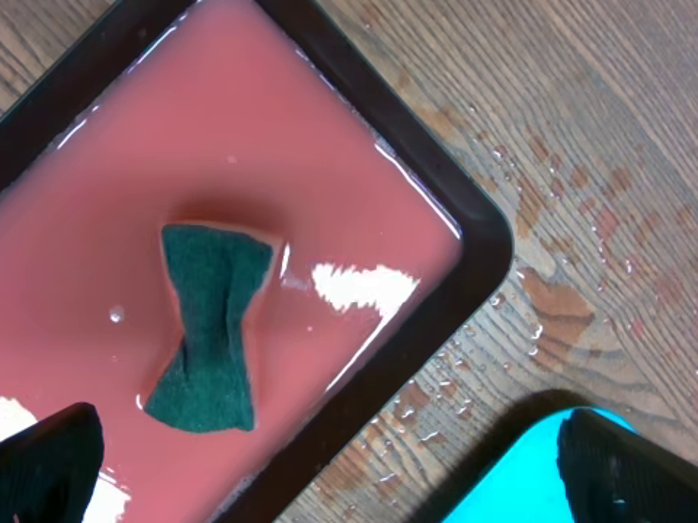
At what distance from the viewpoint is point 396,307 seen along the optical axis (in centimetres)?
24.2

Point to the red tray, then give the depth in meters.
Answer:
[345,173], 0.226 meters

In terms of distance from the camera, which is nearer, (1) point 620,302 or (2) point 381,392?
(2) point 381,392

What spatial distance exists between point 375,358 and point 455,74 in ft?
0.487

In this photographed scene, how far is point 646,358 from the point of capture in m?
0.285

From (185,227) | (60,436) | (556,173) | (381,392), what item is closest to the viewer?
(60,436)

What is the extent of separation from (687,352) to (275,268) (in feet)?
0.832

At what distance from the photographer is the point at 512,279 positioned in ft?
0.852

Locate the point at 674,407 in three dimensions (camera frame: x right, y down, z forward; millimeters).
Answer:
(199, 89, 293)

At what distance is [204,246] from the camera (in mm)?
190

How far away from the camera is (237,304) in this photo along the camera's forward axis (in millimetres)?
199

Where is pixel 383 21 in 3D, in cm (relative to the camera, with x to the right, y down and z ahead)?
(1.6, -11.6, 22.9)

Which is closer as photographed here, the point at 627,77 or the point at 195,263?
the point at 195,263

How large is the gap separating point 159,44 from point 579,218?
0.753ft

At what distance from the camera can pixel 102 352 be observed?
0.215m

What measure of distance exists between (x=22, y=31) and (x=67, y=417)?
0.635ft

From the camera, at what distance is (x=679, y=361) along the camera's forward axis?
0.290m

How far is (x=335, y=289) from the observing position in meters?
0.234
